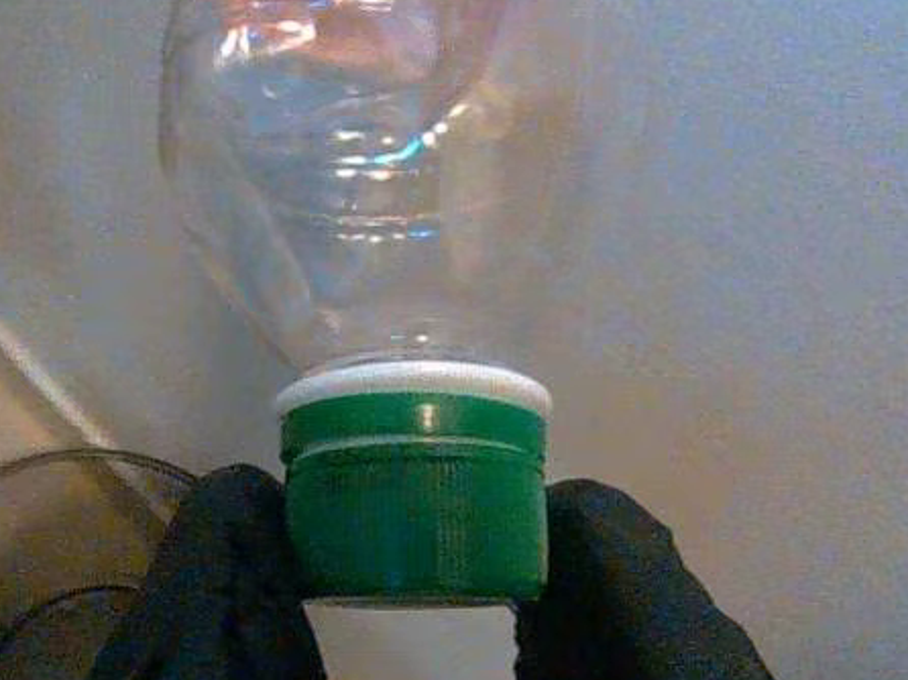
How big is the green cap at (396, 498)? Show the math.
Physical span ≈ 2.5 cm
Edge pixels: (288, 500), (543, 496)
Span in the image = √((543 - 288)² + (500 - 496)²) = 255 px
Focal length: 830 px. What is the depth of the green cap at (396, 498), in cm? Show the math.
Depth = focal length × physical span / span in the image = 830 × 2.5 / 255 = 8.1 cm
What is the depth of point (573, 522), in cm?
8.3
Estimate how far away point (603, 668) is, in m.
0.07
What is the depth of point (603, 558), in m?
0.08
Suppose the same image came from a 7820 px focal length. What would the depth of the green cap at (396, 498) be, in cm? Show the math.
Depth = focal length × physical span / span in the image = 7820 × 2.5 / 255 = 76.7 cm
